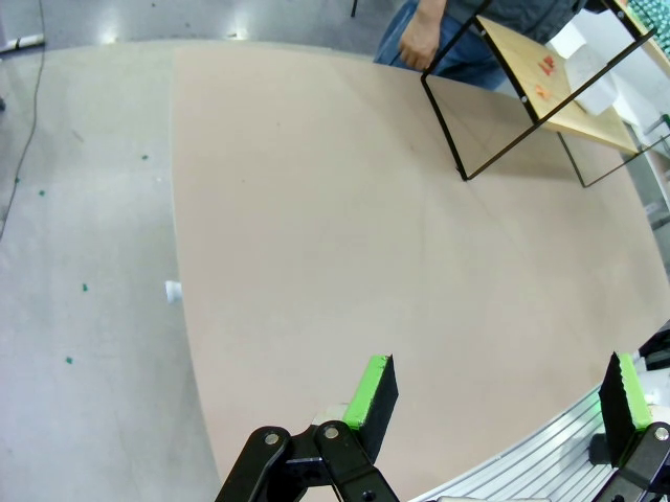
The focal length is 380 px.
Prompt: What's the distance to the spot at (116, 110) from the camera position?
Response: 44.0 inches

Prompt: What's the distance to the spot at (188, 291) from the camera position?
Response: 13.9 inches

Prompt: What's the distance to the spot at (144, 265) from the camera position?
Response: 40.4 inches

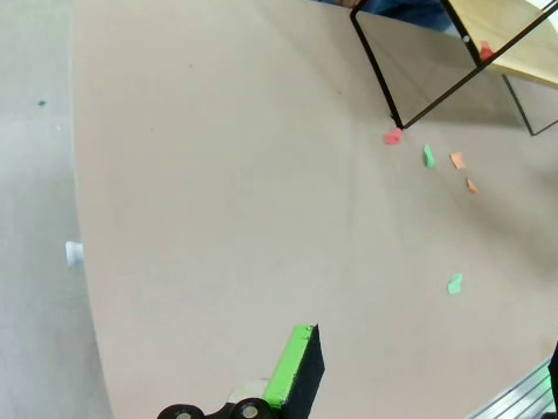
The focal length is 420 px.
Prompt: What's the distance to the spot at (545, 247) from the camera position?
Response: 26.8 inches

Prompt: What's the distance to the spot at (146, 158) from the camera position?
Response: 16.8 inches

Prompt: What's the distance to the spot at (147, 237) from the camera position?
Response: 15.4 inches

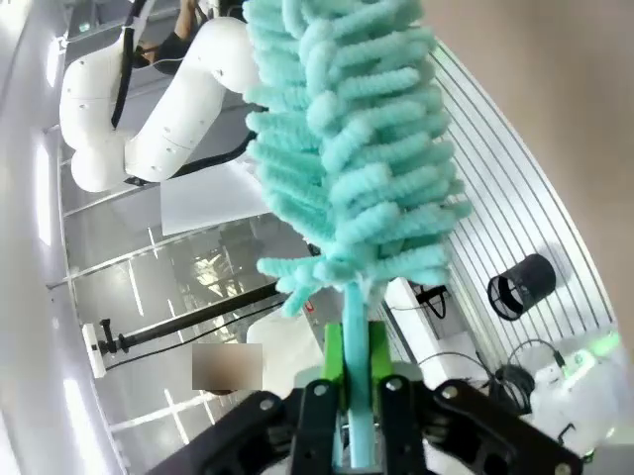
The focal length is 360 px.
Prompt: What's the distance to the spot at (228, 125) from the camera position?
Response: 120.5 inches

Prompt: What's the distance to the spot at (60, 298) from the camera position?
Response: 88.0 inches

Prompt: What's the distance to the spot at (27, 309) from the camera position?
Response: 71.1 inches

